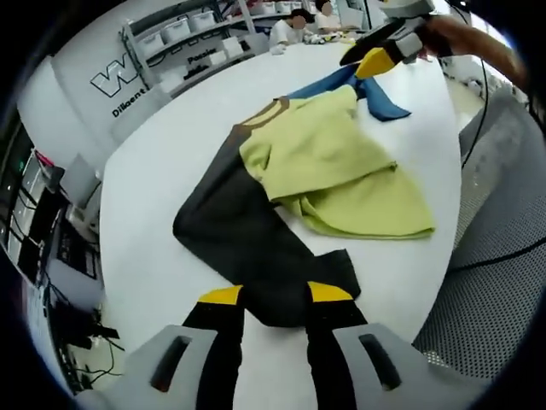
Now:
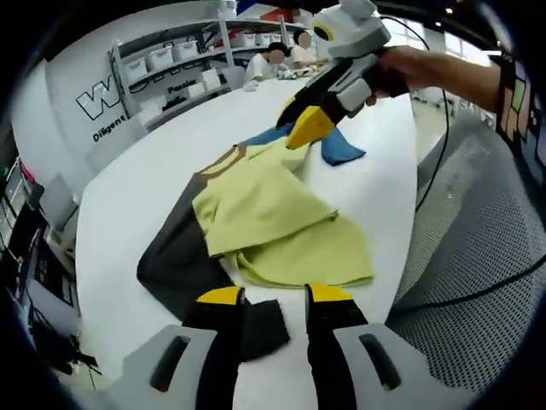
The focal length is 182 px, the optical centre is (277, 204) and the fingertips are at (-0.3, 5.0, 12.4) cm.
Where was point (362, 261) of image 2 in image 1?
[422, 212]
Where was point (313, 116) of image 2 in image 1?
[378, 54]
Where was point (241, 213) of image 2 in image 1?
[302, 155]
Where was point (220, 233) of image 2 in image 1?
[279, 176]
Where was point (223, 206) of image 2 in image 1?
[277, 150]
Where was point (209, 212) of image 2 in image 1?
[259, 159]
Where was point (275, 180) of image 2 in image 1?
[335, 125]
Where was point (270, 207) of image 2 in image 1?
[334, 149]
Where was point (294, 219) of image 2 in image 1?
[359, 164]
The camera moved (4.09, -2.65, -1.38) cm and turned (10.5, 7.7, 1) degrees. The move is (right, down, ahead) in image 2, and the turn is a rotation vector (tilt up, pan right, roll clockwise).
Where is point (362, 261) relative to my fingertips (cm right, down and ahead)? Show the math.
Same point in image 1: (422, 212)
Lens distortion: too large to triangulate
Depth by eye: about 17.6 cm
Right of the camera: about 9.4 cm
Down from the camera: about 6.2 cm
From the fingertips = (right, down, depth) - fingertips = (9.4, 6.2, 17.6) - (-0.3, 5.0, 12.4) = (9.7, 1.2, 5.2) cm
Between the fingers? no
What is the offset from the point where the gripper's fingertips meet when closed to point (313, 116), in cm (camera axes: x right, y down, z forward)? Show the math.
Same point in image 1: (378, 54)
Lens distortion: too large to triangulate
Depth by eye: about 14.3 cm
Right of the camera: about 3.2 cm
Down from the camera: about -7.7 cm
From the fingertips = (right, down, depth) - fingertips = (3.2, -7.7, 14.3) - (-0.3, 5.0, 12.4) = (3.5, -12.7, 1.9) cm
Between the fingers? no
